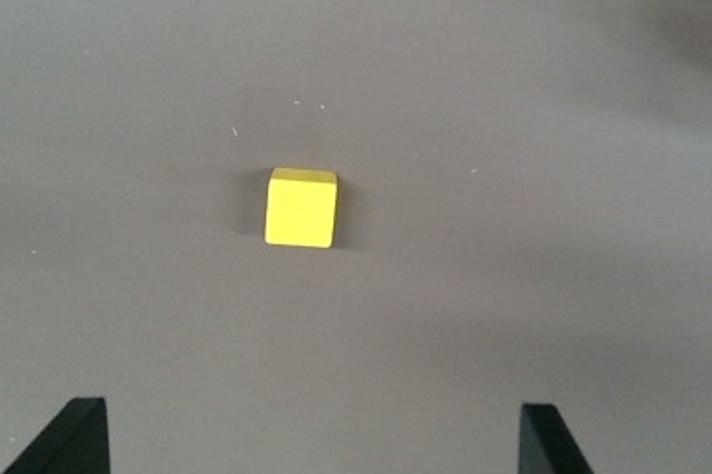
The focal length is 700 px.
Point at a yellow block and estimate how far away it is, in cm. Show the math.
Pixel: (303, 194)
Edge pixels: (267, 205), (333, 210)
Apparent size = √((333 − 267)² + (210 − 205)²) = 66 px
Real size ≈ 5.0 cm
Depth = focal length × real size ÷ apparent size = 700 × 5.0 ÷ 66 = 53.0 cm
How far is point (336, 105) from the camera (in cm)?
55.5
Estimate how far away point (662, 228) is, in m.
0.578
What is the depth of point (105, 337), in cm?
58.4
